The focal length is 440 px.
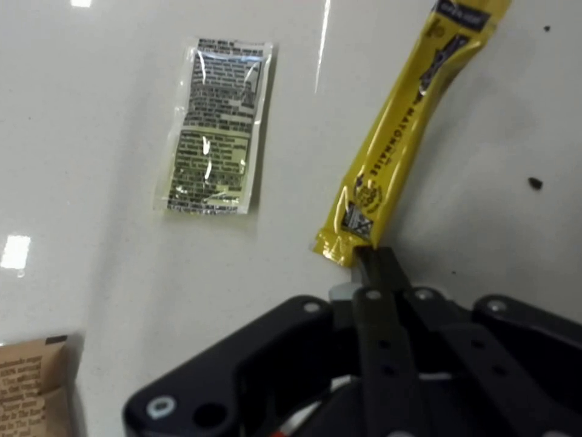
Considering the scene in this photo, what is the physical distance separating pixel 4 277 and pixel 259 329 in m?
0.11

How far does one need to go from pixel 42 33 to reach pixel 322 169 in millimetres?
131

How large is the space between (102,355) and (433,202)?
0.14 meters

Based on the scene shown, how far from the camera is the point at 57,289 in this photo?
167 millimetres

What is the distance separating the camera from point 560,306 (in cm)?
17.4

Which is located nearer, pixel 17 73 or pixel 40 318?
pixel 40 318

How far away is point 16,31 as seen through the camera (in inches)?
7.45

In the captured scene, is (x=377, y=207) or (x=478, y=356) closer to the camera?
(x=478, y=356)

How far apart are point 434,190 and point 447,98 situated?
0.139ft

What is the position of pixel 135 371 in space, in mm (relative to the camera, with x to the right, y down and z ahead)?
(-56, 56, 162)

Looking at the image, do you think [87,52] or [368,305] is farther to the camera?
[87,52]

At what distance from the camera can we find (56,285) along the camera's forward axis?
0.549 feet

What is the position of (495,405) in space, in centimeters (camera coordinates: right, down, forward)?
(3.6, 3.3, 7.8)

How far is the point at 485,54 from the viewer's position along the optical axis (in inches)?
7.73

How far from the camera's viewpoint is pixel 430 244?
17.7 cm

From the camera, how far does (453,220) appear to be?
7.07 inches

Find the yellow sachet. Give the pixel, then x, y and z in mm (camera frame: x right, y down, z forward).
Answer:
(399, 137), at (36, -27, 148)

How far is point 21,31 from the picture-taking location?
0.621 ft
